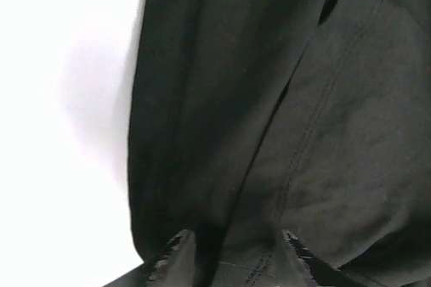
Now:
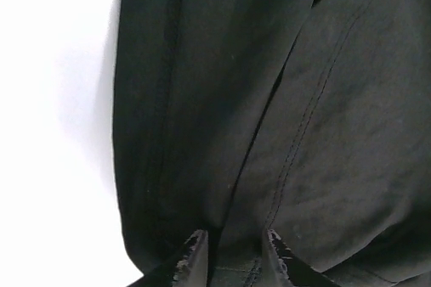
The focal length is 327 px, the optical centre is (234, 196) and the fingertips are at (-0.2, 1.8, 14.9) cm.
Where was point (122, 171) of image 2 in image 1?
[135, 173]
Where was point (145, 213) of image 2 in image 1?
[154, 212]
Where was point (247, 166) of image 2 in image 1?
[253, 170]
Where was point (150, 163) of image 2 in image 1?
[162, 167]
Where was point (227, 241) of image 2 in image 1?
[232, 240]
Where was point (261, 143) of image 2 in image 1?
[266, 149]
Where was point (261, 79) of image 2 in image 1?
[268, 90]
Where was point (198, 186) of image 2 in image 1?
[204, 188]
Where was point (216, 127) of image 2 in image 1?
[225, 136]
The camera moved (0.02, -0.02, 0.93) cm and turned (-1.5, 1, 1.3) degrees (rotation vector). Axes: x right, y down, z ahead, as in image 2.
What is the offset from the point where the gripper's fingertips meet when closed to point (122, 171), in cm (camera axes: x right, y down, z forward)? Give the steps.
Match in image 1: (135, 173)
Lens distortion: small
With the camera's turn undone = (135, 173) rotated by (1.5, -1, -1.3) degrees = (128, 167)
Disparity in x = 128 - 122 = 6 px, too small to triangulate
Estimated depth ~ 13.4 cm
Right of the camera = (x - centre x) * depth / focal length = (122 - 234) * 13.4 / 327 = -4.6 cm
Down from the camera = (y - centre y) * depth / focal length = (171 - 196) * 13.4 / 327 = -1.0 cm
From the fingertips = (right, down, depth) - fingertips = (-4.6, -1.0, 13.4) - (-0.2, 1.8, 14.9) = (-4.4, -2.8, -1.5) cm
Between the fingers? no
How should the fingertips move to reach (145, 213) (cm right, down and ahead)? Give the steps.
Match in image 1: (154, 212)
Lens distortion: small
With the camera's turn undone = (154, 212) rotated by (1.5, -1, -1.3) degrees = (148, 205)
Disparity in y = 205 - 213 = -8 px, too small to triangulate
Estimated depth ~ 13.9 cm
Right of the camera = (x - centre x) * depth / focal length = (145 - 234) * 13.9 / 327 = -3.8 cm
Down from the camera = (y - centre y) * depth / focal length = (213 - 196) * 13.9 / 327 = 0.7 cm
From the fingertips = (right, down, depth) - fingertips = (-3.8, 0.7, 13.9) - (-0.2, 1.8, 14.9) = (-3.6, -1.1, -1.0) cm
Between the fingers? maybe
